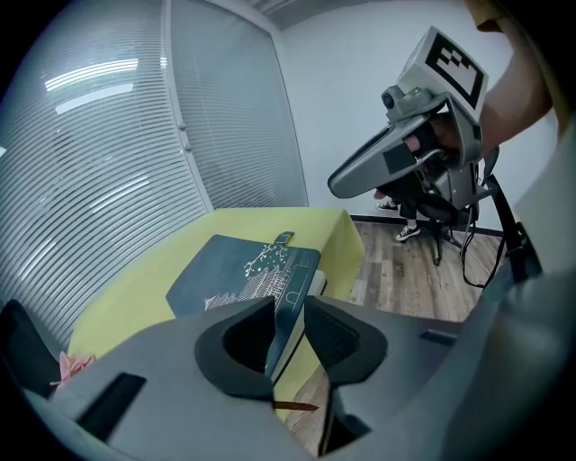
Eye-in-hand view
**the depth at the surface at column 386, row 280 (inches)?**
~33 inches

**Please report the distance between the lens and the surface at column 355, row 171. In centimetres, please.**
~10 centimetres

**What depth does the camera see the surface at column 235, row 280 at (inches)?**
~6 inches

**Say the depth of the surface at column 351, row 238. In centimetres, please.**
~32 centimetres

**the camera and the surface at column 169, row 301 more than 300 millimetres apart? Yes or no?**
No

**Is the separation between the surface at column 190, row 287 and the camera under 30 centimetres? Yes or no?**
Yes

